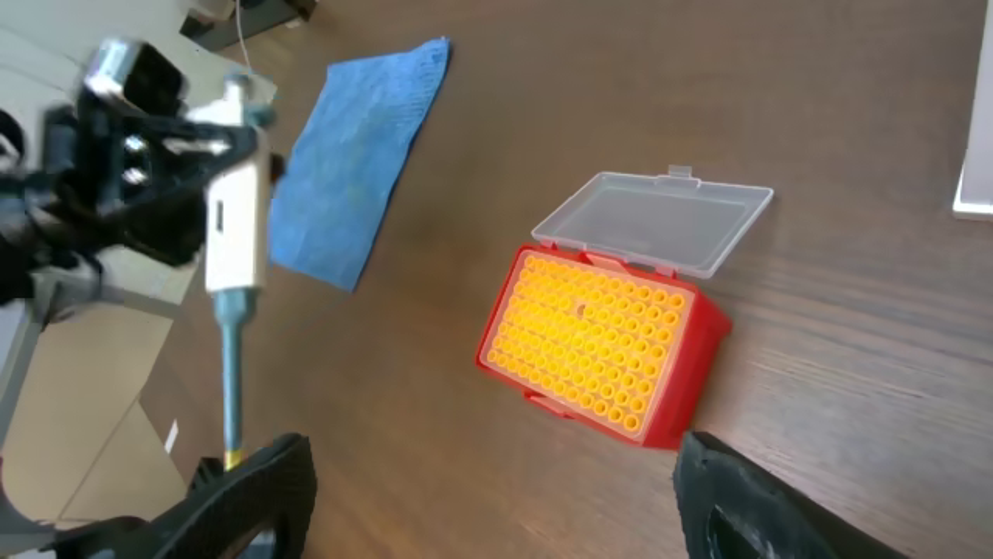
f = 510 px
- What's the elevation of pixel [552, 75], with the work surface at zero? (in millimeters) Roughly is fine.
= 0
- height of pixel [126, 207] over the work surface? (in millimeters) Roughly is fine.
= 241
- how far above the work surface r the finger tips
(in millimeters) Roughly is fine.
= 222
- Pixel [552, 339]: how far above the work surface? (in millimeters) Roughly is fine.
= 56
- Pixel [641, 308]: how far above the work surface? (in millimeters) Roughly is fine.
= 57
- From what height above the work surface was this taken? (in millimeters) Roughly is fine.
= 303
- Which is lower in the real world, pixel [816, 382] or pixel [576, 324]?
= pixel [816, 382]
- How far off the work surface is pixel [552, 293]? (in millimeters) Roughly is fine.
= 57
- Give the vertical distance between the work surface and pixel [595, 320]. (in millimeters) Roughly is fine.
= 57
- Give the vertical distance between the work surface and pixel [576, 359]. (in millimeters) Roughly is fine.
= 59
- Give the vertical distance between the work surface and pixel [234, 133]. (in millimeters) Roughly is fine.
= 213
